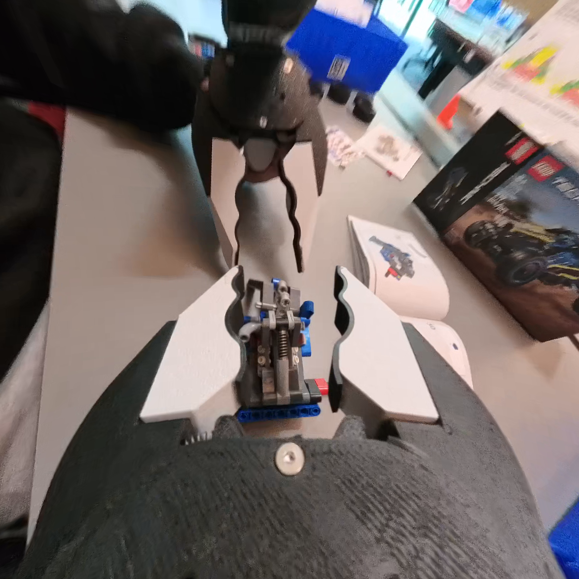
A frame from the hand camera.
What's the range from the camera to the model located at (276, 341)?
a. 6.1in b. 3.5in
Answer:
a
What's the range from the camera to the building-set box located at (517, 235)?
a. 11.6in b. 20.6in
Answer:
a
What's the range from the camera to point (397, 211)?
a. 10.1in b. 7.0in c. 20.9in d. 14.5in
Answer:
d
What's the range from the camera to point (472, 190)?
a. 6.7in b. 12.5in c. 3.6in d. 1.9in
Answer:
b
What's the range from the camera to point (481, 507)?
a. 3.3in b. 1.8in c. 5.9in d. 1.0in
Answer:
b
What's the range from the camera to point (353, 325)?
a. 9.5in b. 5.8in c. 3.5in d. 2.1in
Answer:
c
